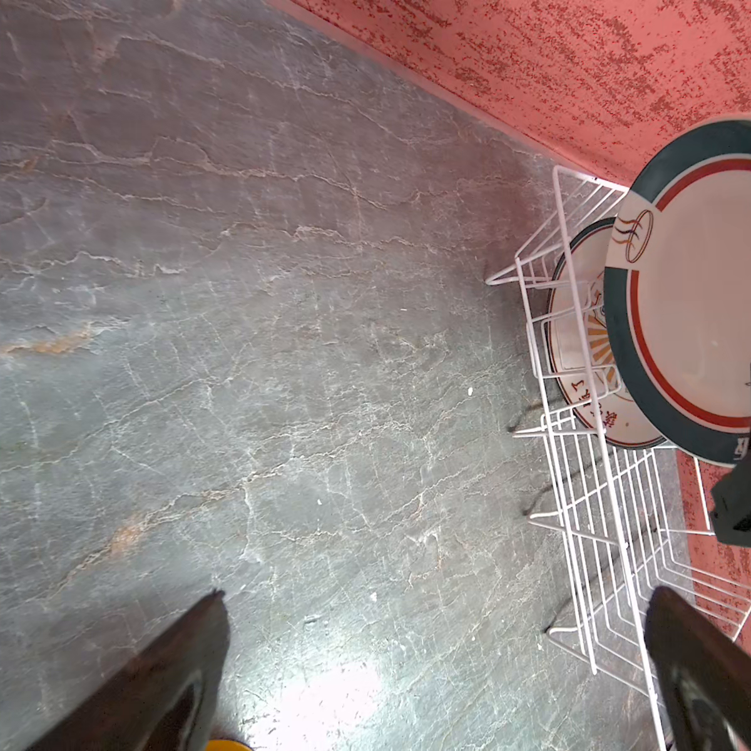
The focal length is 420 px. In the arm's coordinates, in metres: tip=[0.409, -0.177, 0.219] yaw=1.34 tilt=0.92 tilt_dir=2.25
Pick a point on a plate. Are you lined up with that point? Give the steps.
Plate: pixel (744, 261)
Going straight down, the gripper lands at: (211, 528)
Offset right in the picture ~ 0.243 m
Offset up in the picture ~ 0.150 m
Picture right, in the arm's axes = (cos(yaw), sin(yaw)) = (cos(1.34), sin(1.34)) = (0.229, 0.973)
Picture up, in the arm's axes = (-sin(yaw), cos(yaw)) = (-0.973, 0.229)
Move = offset right * picture right + offset up * picture up = 0.243 * (0.229, 0.973) + 0.150 * (-0.973, 0.229) = (-0.090, 0.271) m
Goal = tip + move = (0.409, -0.177) + (-0.090, 0.271) = (0.319, 0.094) m
Distance to move = sqrt((-0.090)**2 + 0.271**2) = 0.286 m
Lined up (within 0.02 m)? 0.286 >= 0.02, so no
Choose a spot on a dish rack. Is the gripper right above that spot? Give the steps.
Dish rack: pixel (589, 507)
Going straight down, the gripper lands at: (211, 528)
Offset right in the picture ~ 0.392 m
Offset up in the picture ~ -0.008 m (as if seen from straight overhead; perspective puts the point's pixel above the landing spot)
Picture right, in the arm's axes = (cos(yaw), sin(yaw)) = (cos(1.34), sin(1.34)) = (0.229, 0.973)
Picture up, in the arm's axes = (-sin(yaw), cos(yaw)) = (-0.973, 0.229)
Move = offset right * picture right + offset up * picture up = 0.392 * (0.229, 0.973) + (-0.008) * (-0.973, 0.229) = (0.098, 0.380) m
Goal = tip + move = (0.409, -0.177) + (0.098, 0.380) = (0.507, 0.203) m
Distance to move = sqrt(0.098**2 + 0.380**2) = 0.392 m
Lined up (within 0.02 m)? 0.392 >= 0.02, so no
